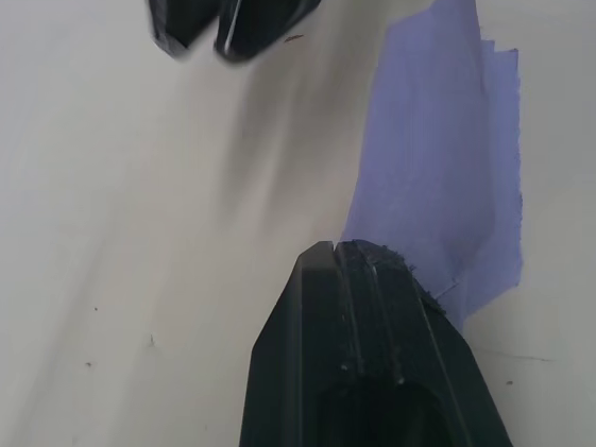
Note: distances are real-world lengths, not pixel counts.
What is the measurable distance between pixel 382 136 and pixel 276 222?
3.9cm

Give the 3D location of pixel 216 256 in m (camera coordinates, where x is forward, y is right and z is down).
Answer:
(0.116, -0.022, 0.009)

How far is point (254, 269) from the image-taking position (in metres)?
0.111

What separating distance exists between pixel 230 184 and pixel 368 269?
0.217 ft

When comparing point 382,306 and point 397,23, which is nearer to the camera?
point 382,306

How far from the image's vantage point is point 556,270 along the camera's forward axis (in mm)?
91

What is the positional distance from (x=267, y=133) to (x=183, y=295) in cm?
5.7

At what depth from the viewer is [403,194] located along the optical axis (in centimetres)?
10.4

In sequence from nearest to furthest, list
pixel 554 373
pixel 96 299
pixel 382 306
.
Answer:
pixel 382 306 < pixel 554 373 < pixel 96 299

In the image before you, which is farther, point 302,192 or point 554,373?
point 302,192

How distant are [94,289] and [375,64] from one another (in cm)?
11.1

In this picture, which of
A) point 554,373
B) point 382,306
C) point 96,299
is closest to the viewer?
point 382,306

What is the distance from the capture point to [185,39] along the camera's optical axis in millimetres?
74

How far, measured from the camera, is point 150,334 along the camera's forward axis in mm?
109

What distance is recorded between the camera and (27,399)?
106mm

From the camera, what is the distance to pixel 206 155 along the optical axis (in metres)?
0.134

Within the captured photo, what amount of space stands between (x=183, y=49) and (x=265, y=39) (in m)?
0.015

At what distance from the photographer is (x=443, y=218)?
0.097 metres

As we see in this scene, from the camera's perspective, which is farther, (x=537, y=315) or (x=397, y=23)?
(x=397, y=23)

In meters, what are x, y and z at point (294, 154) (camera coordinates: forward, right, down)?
(0.128, -0.001, -0.021)

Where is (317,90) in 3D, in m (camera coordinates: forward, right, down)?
(0.139, 0.006, -0.044)

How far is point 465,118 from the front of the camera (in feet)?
0.359

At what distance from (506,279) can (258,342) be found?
57 mm
